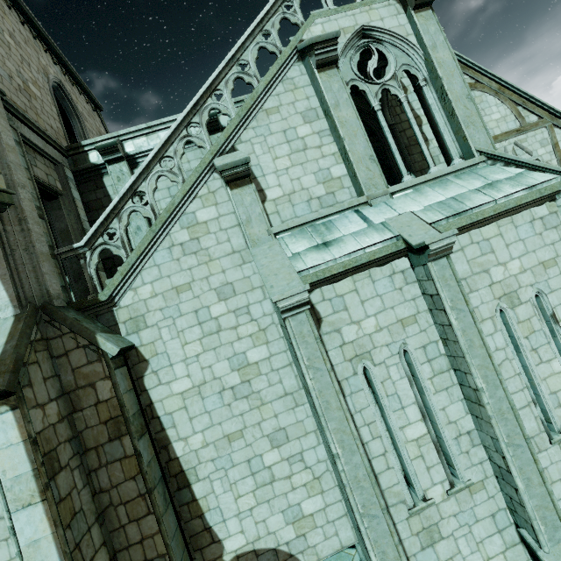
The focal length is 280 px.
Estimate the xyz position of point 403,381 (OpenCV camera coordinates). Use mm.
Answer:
(2600, 2137, 5922)

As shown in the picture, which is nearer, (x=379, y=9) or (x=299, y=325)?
(x=299, y=325)

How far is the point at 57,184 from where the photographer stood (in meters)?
8.23

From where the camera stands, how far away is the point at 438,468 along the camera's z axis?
5.79 m

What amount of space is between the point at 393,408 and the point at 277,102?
7931mm

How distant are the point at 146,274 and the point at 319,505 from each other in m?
6.71

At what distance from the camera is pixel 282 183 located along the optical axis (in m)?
7.21

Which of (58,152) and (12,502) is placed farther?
(58,152)

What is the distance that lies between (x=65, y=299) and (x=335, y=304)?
621cm

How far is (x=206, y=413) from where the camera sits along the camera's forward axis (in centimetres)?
648

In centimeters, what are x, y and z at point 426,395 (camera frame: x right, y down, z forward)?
(310, 245, 596)

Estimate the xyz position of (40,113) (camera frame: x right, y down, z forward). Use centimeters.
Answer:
(-766, -533, 896)

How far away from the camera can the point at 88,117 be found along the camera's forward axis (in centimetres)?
1323

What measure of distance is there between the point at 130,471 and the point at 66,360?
2.56m

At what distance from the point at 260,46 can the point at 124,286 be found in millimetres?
7160

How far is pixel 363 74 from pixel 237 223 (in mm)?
7540

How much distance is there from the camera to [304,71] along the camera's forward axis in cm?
761

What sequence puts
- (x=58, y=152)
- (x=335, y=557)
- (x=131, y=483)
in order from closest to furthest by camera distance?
1. (x=131, y=483)
2. (x=335, y=557)
3. (x=58, y=152)

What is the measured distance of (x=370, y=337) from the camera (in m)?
5.95

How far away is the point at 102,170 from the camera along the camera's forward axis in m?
9.32

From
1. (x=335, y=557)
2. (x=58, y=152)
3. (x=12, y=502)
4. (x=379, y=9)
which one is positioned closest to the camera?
(x=12, y=502)

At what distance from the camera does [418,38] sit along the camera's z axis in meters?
7.69

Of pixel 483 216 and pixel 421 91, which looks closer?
pixel 483 216
